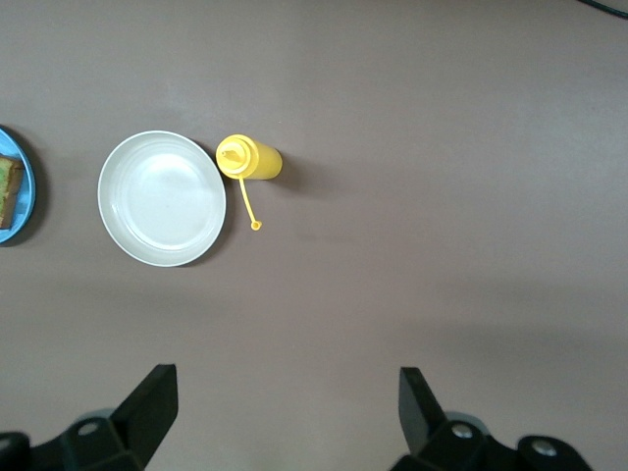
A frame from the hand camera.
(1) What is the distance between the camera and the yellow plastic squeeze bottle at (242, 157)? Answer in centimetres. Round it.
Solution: 41
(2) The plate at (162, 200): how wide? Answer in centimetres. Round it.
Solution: 20
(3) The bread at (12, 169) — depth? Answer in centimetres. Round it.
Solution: 58
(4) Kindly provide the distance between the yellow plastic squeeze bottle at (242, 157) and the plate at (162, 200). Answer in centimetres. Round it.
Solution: 23
